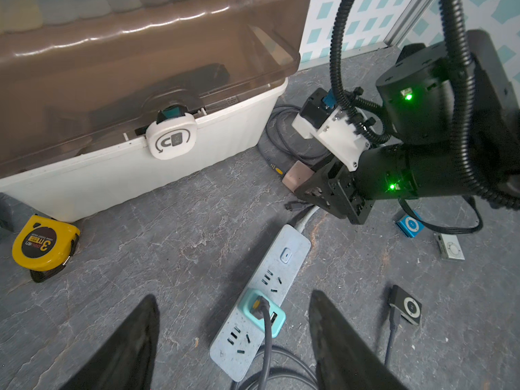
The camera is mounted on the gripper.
Operator: Q: in the gripper's frame, how should the end effector translate to align with the teal charger at (276, 313)? Reply in plain English.
Robot: 1.8 inches right and 5.0 inches down in the tool frame.
Operator: What is the Euclidean distance from the gripper fingertips to the power strip at (238, 340)? Reply in plain English.
Robot: 7.7 inches away.
Operator: Can you tell how far the teal charger at (276, 313) is from the camera? Reply in plain English.
Robot: It's 9.0 inches away.
